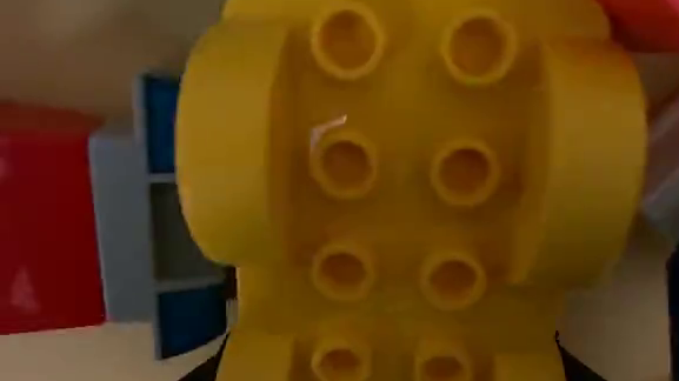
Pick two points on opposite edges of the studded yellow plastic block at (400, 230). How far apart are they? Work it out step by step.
Actual span: about 5.6 cm
Endpoints: (190, 230), (628, 230)
Span in the image = 628 - 190 = 438 px
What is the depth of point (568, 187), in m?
0.055
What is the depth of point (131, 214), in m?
0.072
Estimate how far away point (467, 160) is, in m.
0.064
